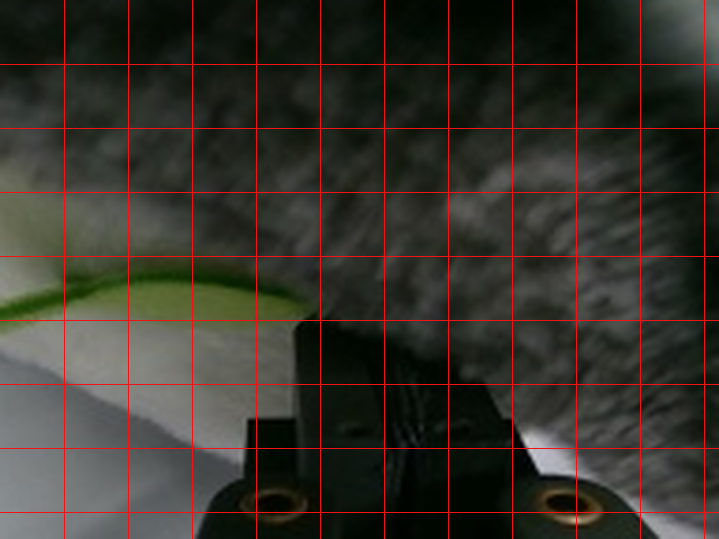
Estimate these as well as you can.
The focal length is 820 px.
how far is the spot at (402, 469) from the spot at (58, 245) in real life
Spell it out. Five centimetres.
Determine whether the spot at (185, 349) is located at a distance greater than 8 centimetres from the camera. Yep.
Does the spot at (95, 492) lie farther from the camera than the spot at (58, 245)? Yep.
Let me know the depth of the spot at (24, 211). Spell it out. Ten centimetres.
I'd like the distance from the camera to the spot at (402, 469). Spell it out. Eight centimetres.
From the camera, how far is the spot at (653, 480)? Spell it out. Eleven centimetres.
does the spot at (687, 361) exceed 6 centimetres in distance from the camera Yep.
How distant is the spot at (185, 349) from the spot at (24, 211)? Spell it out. Three centimetres.
